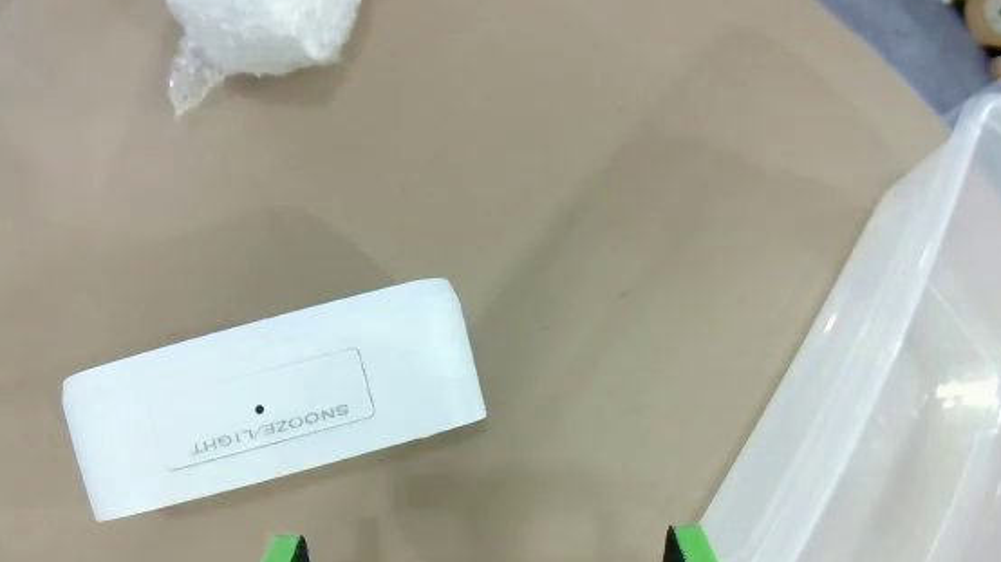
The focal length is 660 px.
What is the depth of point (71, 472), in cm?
23.8
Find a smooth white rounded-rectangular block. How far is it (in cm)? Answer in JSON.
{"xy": [346, 378], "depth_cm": 19.2}
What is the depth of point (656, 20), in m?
0.313
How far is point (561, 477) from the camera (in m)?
0.270
